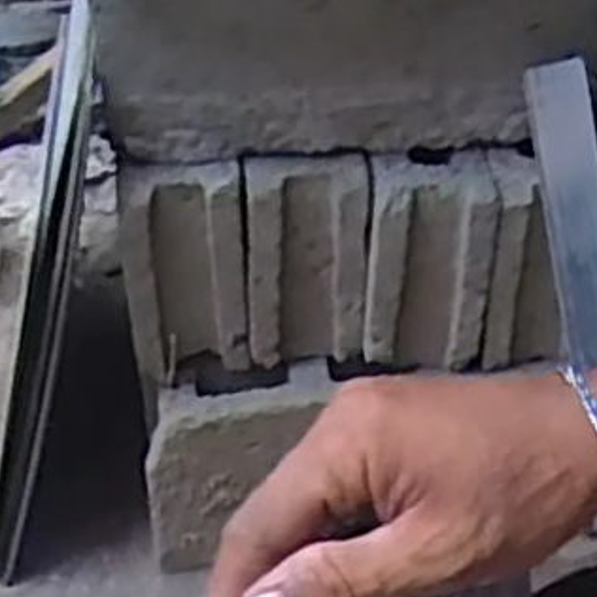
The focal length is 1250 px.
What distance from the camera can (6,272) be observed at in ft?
5.205

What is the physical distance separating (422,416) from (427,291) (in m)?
0.678

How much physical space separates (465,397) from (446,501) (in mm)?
35

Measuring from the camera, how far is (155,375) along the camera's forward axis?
1.088m

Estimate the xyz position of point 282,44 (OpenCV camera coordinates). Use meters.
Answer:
(-0.012, -0.194, 0.955)

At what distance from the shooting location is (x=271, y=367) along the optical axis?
1.107m

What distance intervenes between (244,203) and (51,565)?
40.9 centimetres

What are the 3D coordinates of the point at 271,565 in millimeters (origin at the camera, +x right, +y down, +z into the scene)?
(-8, 80, 383)

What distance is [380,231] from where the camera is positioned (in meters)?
1.001

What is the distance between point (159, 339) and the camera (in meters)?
1.065

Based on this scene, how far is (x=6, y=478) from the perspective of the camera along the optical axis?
3.722ft

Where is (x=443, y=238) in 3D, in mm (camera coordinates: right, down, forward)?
(119, -49, 1021)

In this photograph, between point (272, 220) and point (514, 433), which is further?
point (272, 220)

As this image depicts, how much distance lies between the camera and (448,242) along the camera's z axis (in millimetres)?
1023

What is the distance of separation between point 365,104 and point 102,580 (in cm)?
49.7

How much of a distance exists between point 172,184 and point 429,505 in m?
0.645

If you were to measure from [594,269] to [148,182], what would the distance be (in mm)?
364

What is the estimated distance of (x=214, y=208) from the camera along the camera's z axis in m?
1.011

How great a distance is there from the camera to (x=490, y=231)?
101.5 centimetres
